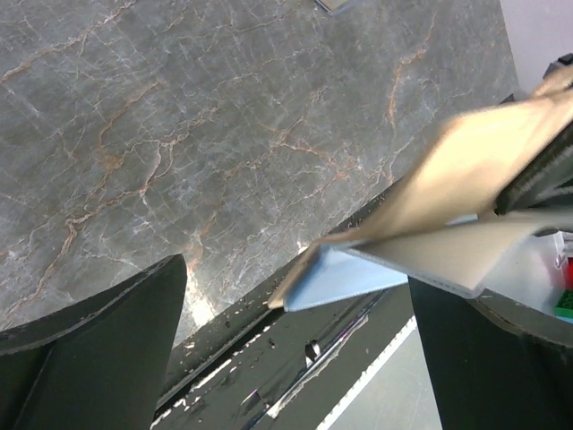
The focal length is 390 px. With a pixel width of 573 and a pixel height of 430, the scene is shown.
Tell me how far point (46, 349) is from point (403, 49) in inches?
18.25

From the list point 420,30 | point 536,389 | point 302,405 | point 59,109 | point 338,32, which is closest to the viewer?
point 536,389

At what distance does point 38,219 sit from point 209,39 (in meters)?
0.176

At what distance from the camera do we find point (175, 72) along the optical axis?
0.285 m

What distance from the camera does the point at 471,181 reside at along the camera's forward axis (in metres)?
0.123

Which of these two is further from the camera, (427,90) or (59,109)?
(427,90)

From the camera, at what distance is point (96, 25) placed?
0.836ft

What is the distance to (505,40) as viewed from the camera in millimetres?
591

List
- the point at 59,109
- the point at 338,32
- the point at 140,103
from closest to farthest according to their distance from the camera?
the point at 59,109 < the point at 140,103 < the point at 338,32

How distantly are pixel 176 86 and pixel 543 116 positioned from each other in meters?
0.243

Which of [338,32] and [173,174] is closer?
[173,174]

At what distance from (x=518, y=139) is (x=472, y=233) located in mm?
32

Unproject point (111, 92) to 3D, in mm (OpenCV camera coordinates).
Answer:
(-115, -81, 260)

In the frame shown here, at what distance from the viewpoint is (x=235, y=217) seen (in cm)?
31.3

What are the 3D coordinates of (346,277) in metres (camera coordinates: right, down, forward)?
(0.026, 0.027, 0.168)

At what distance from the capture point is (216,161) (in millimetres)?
303

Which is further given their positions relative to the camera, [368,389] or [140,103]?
[368,389]

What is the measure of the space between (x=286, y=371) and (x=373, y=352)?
11.1cm

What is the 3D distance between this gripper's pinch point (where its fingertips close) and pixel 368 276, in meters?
0.039

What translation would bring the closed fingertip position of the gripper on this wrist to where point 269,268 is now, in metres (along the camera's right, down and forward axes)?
(-0.018, 0.026, 0.181)

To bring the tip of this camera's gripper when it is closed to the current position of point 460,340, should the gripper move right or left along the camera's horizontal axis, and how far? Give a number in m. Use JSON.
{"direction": "right", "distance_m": 0.042}

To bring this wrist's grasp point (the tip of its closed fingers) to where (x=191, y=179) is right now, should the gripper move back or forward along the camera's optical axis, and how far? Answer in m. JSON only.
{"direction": "forward", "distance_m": 0.142}

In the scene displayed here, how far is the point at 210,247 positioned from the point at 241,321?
6.8 cm

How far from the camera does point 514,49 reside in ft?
2.038

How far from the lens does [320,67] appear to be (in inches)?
14.42

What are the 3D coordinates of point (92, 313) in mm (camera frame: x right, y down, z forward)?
(-45, 23, 91)

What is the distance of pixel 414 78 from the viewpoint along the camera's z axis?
1.483ft
